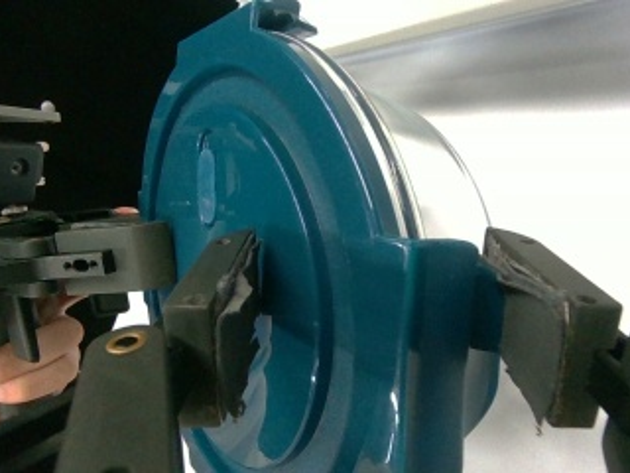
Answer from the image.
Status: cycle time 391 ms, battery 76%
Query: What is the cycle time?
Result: 391 ms
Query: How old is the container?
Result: Can't tell from the photo.
Query: Give me the depth of the lid seen at (252, 198).
Result: approx. 103 mm
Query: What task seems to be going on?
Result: Grippers seem to be handling a container's lid, perhaps to open or close it.
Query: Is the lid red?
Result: No, it's teal.
